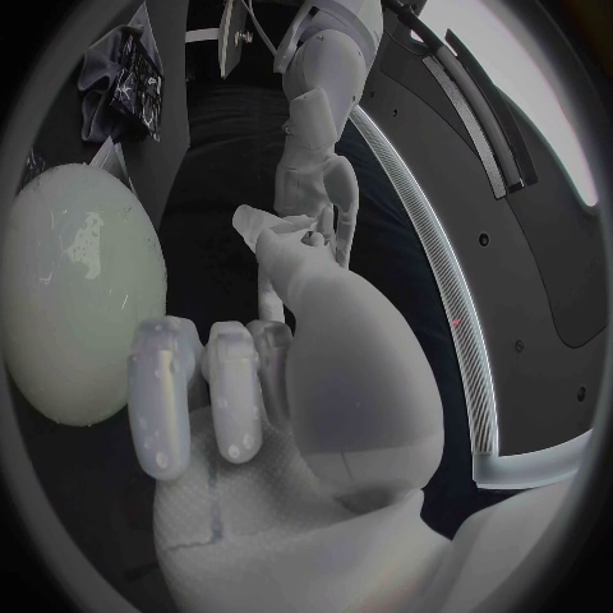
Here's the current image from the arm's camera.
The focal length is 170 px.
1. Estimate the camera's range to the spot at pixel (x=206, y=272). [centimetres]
61.0 centimetres or so.
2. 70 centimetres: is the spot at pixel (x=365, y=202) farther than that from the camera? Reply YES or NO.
YES.
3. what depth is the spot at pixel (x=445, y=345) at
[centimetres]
Close to 81.4 centimetres.
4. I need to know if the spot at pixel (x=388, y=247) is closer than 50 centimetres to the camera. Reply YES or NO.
NO.
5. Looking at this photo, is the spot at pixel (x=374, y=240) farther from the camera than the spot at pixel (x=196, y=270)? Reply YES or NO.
YES.
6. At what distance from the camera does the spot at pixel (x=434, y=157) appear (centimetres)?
I'd estimate 97.5 centimetres.
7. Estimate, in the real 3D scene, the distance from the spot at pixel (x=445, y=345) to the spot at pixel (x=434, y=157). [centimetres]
Somewhere around 122.4 centimetres.
